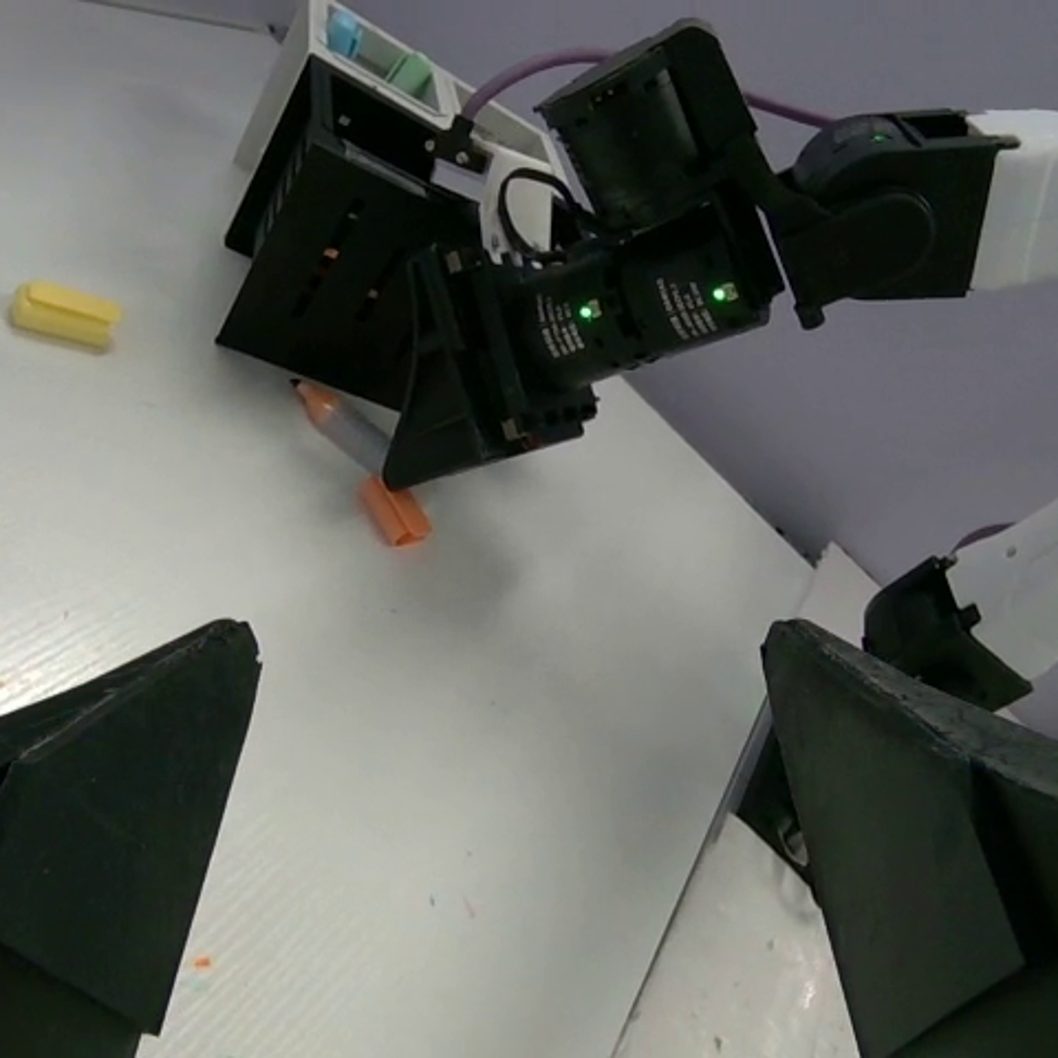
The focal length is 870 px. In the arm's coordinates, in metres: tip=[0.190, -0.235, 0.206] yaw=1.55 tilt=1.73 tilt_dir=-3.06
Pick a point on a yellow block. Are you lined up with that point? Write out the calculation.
Yellow block: at (54, 309)
Going straight down, the gripper lands at: (159, 1022)
Error right in the image ≈ -0.149 m
Error up in the image ≈ 0.268 m
Image right, in the arm's axes = (cos(yaw), sin(yaw)) = (cos(1.55), sin(1.55)) = (0.021, 1.000)
Image up, in the arm's axes = (-sin(yaw), cos(yaw)) = (-1.000, 0.021)
Move = error right · image right + error up · image up = -0.149 · (0.021, 1.000) + 0.268 · (-1.000, 0.021) = (-0.271, -0.143) m
Goal = tip + move = (0.190, -0.235) + (-0.271, -0.143) = (-0.081, -0.378) m
Distance to move = √((-0.271)² + (-0.143)²) = 0.306 m
Lined up (within 0.02 m)? 0.306 ≥ 0.02, so no
